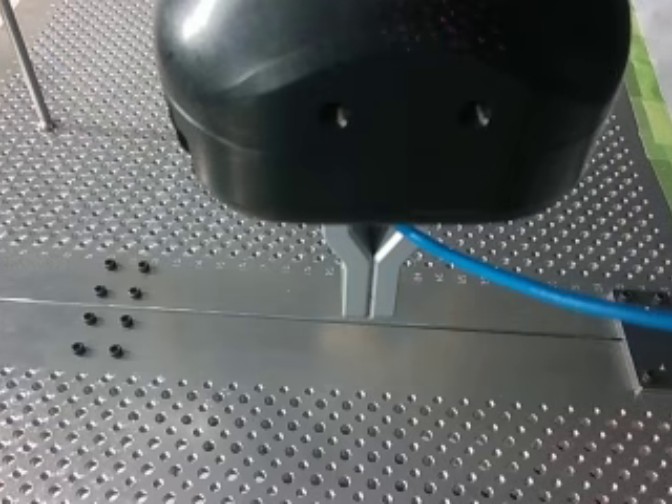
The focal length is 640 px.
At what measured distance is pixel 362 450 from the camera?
0.464 meters

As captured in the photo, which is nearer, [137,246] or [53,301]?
[53,301]

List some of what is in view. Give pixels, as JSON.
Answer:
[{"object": "blue cable", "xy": [542, 292]}]

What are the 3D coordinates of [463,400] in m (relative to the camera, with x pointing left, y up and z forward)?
(-0.099, -0.115, 0.497)

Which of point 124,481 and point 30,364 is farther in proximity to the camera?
point 30,364

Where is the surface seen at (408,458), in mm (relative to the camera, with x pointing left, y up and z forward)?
(-53, -150, 461)

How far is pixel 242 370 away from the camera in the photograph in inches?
19.86

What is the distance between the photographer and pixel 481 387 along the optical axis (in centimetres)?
50.3

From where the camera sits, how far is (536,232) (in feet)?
2.033

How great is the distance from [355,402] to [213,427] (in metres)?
0.110

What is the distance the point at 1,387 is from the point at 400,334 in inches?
12.50

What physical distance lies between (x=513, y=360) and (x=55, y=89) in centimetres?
59.5

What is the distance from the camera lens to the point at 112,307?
1.773ft

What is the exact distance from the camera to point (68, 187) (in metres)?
0.639

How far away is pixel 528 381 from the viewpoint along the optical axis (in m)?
0.509

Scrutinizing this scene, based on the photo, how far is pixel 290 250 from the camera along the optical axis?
595mm

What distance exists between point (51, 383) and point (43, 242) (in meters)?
0.156

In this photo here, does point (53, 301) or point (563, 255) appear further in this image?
point (563, 255)
